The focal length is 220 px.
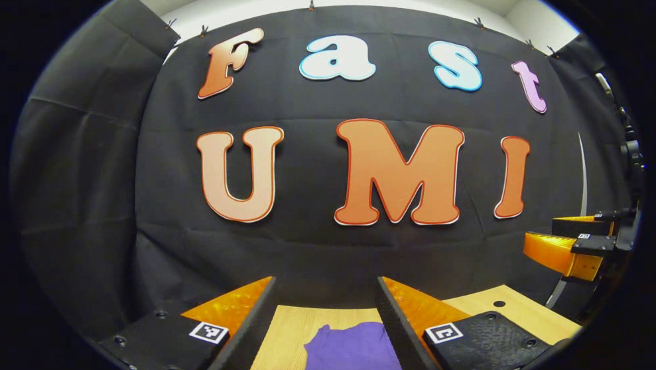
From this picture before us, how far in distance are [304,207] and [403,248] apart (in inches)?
12.28

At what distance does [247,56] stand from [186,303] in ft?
3.67

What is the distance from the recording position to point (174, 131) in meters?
0.62

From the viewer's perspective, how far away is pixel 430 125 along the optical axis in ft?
1.68

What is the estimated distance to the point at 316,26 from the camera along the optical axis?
0.57 meters

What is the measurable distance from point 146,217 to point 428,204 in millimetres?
1017

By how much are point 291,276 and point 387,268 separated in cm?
30.1

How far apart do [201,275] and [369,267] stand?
24.34 inches

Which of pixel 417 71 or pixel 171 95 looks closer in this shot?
pixel 417 71

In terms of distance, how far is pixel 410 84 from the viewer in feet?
1.70

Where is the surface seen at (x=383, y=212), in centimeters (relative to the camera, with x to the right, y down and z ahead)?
(14.8, 8.2, 55.1)

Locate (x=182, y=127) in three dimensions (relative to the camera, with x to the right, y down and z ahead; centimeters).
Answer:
(-53.4, -24.1, 62.2)

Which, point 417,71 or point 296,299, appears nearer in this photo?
point 417,71

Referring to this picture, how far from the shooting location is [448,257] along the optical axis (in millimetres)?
555

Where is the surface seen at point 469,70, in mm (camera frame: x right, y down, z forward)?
(471, -433, 484)

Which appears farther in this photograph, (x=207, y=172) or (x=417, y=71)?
(x=207, y=172)

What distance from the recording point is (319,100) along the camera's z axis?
0.56 metres

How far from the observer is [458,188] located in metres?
0.52

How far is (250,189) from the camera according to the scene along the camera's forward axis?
59.6cm

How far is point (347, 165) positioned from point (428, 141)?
23.2 centimetres

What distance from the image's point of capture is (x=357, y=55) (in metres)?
0.55
